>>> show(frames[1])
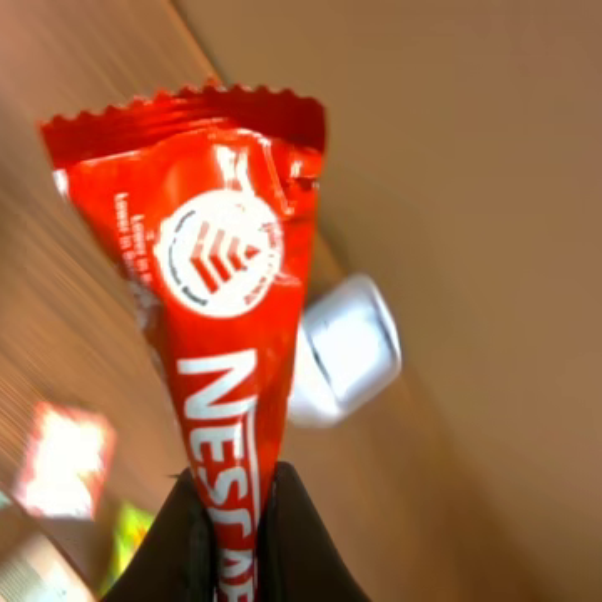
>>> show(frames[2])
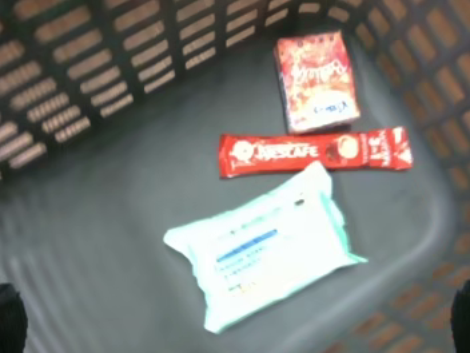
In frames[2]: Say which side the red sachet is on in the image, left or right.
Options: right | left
right

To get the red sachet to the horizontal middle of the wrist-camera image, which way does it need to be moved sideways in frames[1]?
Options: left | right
right

